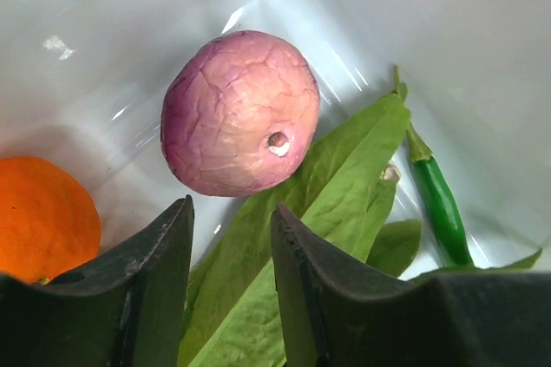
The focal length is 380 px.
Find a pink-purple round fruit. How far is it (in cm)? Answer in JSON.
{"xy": [240, 112], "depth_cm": 13.8}
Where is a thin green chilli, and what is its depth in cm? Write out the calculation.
Location: (439, 202)
Edges: (423, 200), (450, 190)
Span in the image = √((450 − 423)² + (200 − 190)²) = 29 px
Physical span ≈ 1.5 cm
Depth = focal length × physical span / span in the image = 380 × 1.5 / 29 = 19.7 cm
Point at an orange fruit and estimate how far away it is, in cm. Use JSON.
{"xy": [9, 215], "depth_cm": 14.4}
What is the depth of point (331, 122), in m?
0.20
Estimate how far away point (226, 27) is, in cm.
19.1
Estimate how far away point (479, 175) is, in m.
0.20
